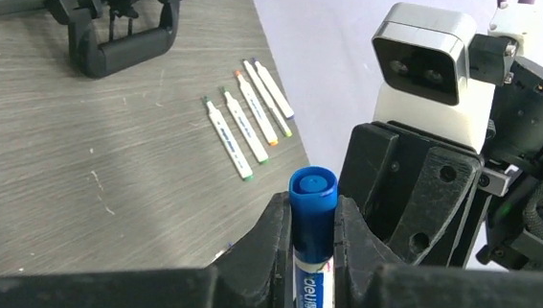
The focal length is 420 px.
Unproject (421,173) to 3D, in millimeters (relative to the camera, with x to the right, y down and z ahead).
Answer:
(68, 9, 180)

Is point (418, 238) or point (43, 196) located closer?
point (418, 238)

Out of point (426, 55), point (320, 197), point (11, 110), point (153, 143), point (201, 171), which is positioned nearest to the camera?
point (320, 197)

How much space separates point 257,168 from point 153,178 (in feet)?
0.566

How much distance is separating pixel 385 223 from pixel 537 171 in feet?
0.386

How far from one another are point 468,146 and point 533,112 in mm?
67

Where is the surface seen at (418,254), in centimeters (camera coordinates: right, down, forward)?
(6.4, 4.4, 17.4)

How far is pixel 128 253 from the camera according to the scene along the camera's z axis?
0.353 meters

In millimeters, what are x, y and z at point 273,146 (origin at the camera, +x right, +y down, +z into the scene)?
(5, -11, 591)

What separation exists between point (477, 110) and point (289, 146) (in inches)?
17.89

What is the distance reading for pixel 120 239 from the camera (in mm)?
350

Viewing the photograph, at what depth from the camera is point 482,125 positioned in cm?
19.1

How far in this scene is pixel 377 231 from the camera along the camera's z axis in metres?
0.206

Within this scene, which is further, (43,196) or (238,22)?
(238,22)

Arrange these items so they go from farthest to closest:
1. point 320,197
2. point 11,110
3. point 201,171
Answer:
point 201,171, point 11,110, point 320,197

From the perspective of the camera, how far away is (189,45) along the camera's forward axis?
495mm

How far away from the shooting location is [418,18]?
0.178 meters

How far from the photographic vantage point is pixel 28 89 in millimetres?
322

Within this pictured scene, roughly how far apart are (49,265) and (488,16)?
0.578 metres

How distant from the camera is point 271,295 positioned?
0.238ft

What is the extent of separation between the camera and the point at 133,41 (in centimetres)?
38.8

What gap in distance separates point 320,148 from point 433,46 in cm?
51.9
